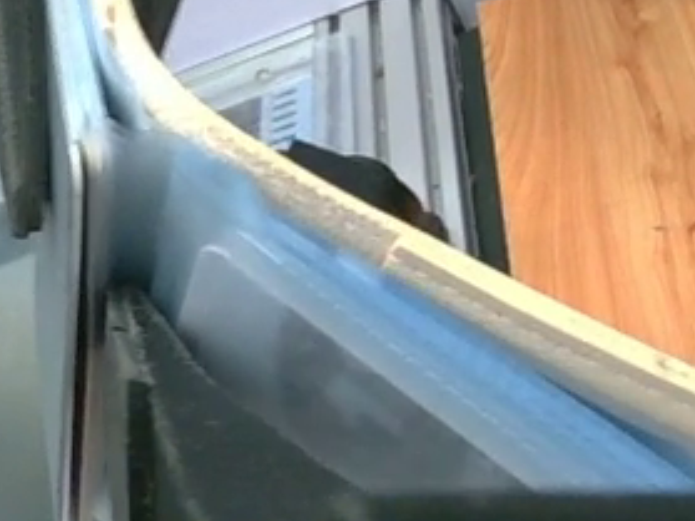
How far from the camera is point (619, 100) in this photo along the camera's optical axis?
629 millimetres

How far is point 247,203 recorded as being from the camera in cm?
11.9

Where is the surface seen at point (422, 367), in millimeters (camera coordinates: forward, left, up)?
(112, -7, -10)

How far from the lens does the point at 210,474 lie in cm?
8.4

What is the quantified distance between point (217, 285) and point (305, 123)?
60.4cm

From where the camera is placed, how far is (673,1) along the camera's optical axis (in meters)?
0.654

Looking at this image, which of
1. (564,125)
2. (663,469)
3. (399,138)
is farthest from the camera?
(399,138)

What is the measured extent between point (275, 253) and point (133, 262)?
24 millimetres

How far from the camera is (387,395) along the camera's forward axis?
11.6 centimetres

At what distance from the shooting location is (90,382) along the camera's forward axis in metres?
0.146

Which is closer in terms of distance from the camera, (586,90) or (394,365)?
(394,365)

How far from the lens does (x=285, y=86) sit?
0.753 m

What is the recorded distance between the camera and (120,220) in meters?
0.128

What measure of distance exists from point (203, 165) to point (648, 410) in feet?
0.165

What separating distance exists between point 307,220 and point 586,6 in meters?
0.601

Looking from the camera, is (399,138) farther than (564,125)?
Yes

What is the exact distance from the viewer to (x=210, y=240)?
4.87 inches

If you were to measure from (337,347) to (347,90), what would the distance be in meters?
0.620

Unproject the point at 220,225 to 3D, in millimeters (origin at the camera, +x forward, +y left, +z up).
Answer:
(122, 14, 4)

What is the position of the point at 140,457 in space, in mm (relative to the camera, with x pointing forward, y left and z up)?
(97, 19, -18)

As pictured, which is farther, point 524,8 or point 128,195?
point 524,8

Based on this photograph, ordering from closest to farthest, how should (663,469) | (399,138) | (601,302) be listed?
1. (663,469)
2. (601,302)
3. (399,138)

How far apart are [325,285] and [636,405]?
0.101 feet
